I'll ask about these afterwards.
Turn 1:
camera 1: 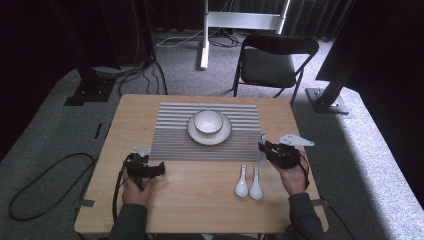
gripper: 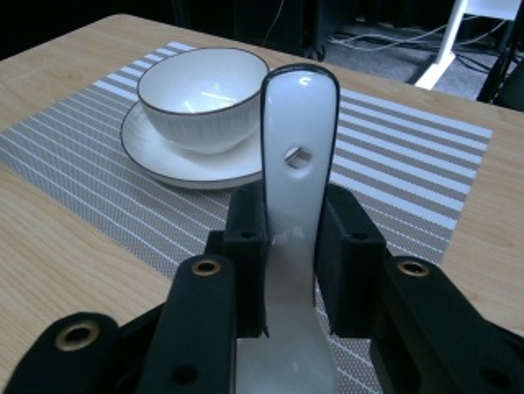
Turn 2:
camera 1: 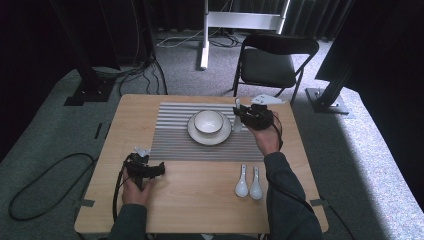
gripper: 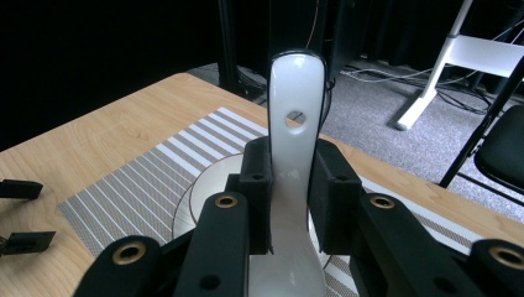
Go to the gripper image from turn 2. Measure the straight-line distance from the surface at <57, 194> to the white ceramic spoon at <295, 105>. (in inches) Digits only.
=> 16.3
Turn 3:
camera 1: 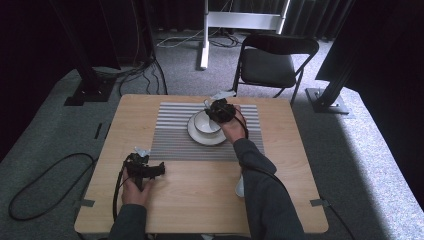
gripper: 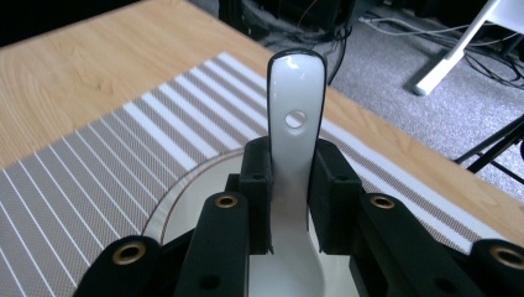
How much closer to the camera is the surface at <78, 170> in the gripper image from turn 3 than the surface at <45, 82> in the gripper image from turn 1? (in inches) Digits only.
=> 8.8
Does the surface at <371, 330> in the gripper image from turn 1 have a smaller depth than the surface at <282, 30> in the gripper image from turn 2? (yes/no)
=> yes
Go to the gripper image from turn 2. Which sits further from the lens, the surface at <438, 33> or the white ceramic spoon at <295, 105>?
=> surface at <438, 33>
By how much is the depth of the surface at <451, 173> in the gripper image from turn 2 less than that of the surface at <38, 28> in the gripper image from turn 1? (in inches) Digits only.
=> 11.0
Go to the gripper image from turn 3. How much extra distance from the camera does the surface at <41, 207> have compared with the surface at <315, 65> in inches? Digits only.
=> 5.4
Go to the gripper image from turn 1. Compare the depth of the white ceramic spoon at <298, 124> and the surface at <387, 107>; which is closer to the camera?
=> white ceramic spoon at <298, 124>
